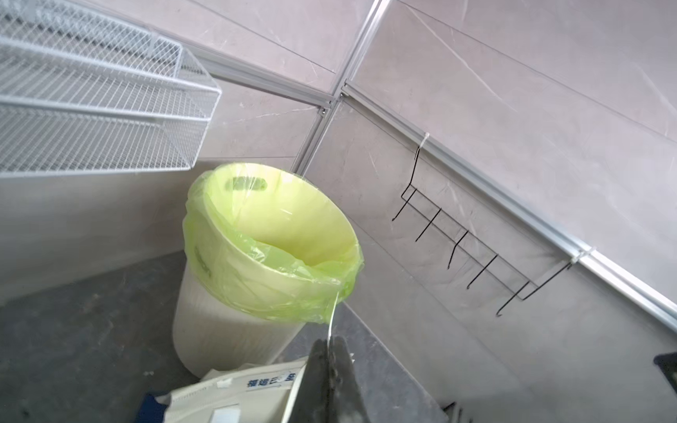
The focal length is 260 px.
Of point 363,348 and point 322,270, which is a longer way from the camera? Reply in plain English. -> Point 363,348, by depth.
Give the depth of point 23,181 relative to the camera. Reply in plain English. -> Estimated at 35 centimetres.
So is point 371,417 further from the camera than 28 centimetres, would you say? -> Yes
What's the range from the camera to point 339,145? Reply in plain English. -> Point 339,145 sits about 78 centimetres away.
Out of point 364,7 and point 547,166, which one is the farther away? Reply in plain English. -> Point 364,7 lies farther out.
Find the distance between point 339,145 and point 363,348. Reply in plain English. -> My estimate is 53 centimetres.
